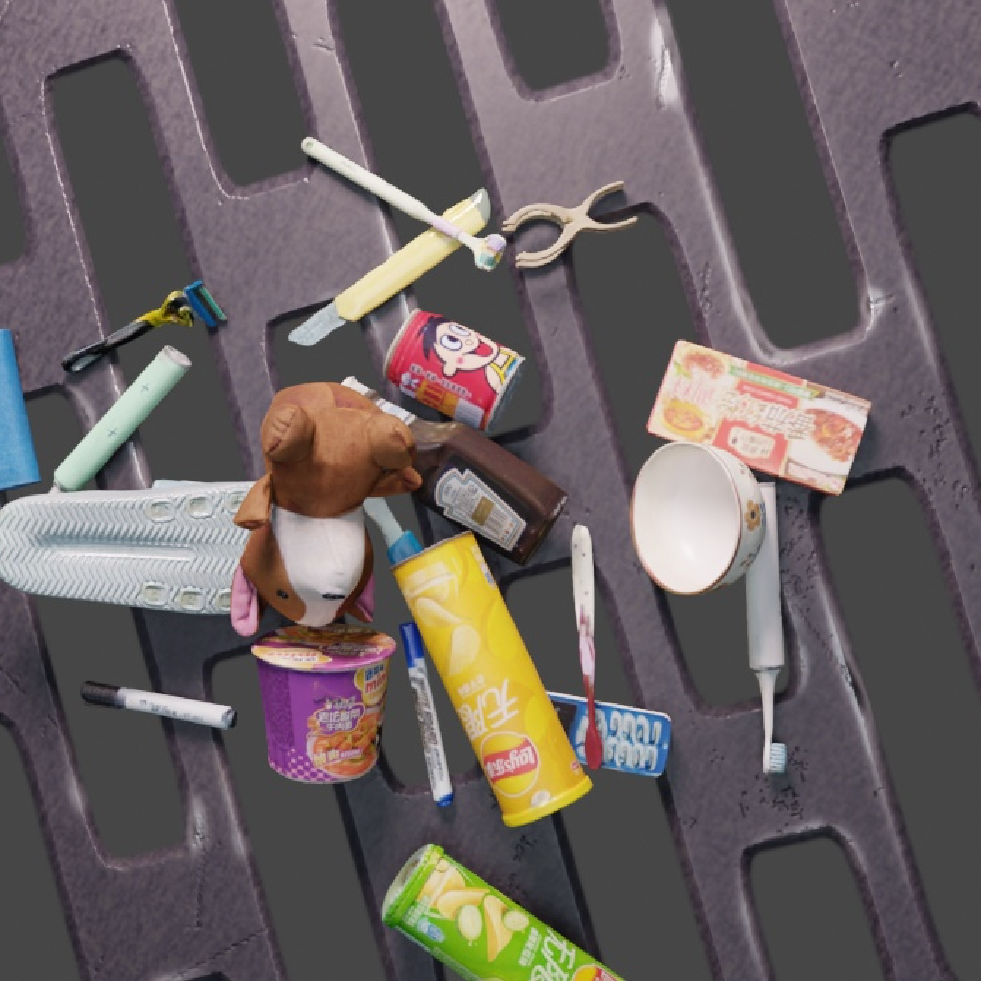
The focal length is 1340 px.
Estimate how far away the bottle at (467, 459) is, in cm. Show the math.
Edge pixels: (340, 382), (556, 521)
Actual size across the view ~ 19.7 cm
Apparent size = sqrt((556 - 340)**2 + (521 - 382)**2) = 257 px
Depth = focal length * actual size / apparent size = 1340 * 19.7 / 257 = 102.7 cm
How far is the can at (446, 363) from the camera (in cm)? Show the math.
Edge pixels: (394, 339), (508, 398)
Actual size across the view ~ 9.9 cm
Apparent size = sqrt((508 - 394)**2 + (398 - 339)**2) = 128 px
Depth = focal length * actual size / apparent size = 1340 * 9.9 / 128 = 103.6 cm
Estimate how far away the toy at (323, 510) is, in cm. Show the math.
Edge pixels: (323, 381), (248, 637)
Actual size across the view ~ 19.6 cm
Apparent size = sqrt((323 - 248)**2 + (637 - 381)**2) = 267 px
Depth = focal length * actual size / apparent size = 1340 * 19.6 / 267 = 98.4 cm
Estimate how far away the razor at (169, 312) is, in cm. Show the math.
Edge pixels: (65, 371), (214, 300)
Actual size across the view ~ 13.5 cm
Apparent size = sqrt((214 - 65)**2 + (371 - 300)**2) = 165 px
Depth = focal length * actual size / apparent size = 1340 * 13.5 / 165 = 109.6 cm
